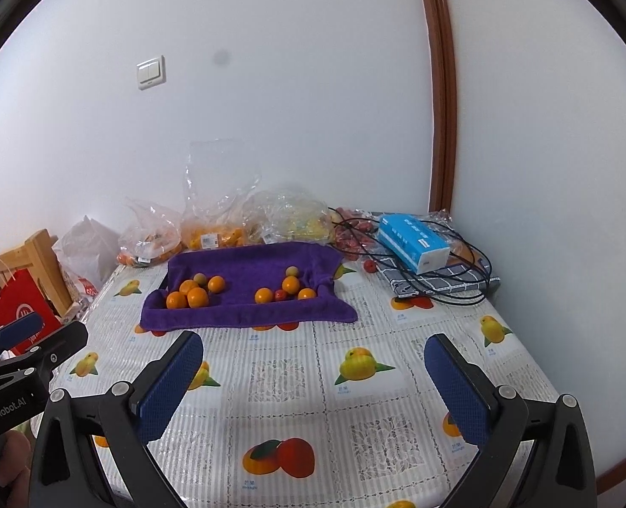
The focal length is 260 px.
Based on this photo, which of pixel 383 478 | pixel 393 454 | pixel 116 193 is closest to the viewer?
pixel 383 478

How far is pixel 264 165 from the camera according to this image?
668mm

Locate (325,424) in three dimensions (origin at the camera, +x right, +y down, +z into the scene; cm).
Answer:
(1.5, 20.3, 26.4)

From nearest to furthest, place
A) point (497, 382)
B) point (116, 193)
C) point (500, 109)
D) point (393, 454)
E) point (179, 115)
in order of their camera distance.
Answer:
point (393, 454) < point (497, 382) < point (500, 109) < point (179, 115) < point (116, 193)

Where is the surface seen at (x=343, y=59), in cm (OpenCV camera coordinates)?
(7.8, -50.2, 53.4)

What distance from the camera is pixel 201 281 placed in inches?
19.90

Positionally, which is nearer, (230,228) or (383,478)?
(383,478)

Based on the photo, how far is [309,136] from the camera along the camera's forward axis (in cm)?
63.8

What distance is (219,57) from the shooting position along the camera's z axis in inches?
19.67

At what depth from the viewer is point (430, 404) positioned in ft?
0.883

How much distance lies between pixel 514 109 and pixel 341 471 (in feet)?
2.179

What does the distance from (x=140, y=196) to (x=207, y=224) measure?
11.96 inches

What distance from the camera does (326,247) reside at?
1.870ft

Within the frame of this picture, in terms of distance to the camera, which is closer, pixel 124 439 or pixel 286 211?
pixel 124 439

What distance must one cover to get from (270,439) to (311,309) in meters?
0.218

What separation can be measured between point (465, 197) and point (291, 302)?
541mm

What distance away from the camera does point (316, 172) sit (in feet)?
2.265

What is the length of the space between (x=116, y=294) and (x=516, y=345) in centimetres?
83.5

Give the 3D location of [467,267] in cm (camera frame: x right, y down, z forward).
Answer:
(34.2, 2.8, 50.7)

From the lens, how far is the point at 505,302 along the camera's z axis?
0.460 meters

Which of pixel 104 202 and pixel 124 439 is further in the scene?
pixel 104 202

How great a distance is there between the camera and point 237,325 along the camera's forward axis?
41.4 centimetres

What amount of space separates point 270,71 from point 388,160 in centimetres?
40.2
